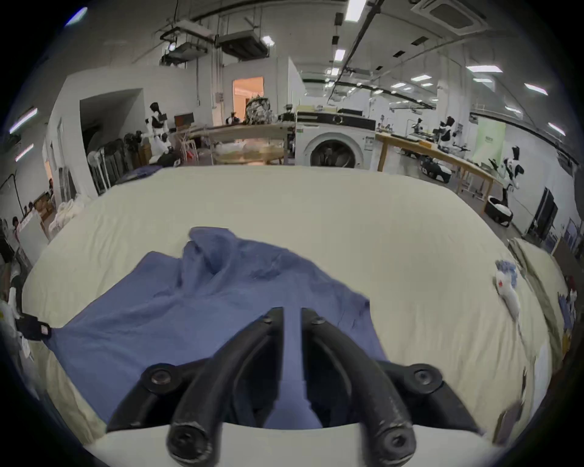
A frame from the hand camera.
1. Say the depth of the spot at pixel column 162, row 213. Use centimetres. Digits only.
42.2
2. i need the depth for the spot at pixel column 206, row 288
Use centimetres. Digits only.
23.8
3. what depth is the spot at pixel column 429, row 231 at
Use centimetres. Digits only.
38.0
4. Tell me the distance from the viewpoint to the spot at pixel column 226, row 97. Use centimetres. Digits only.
456.8
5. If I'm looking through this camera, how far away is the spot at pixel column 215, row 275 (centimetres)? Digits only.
25.2
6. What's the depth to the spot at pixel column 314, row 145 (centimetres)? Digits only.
116.6
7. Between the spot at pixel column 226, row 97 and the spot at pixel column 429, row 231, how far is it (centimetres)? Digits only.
691.2
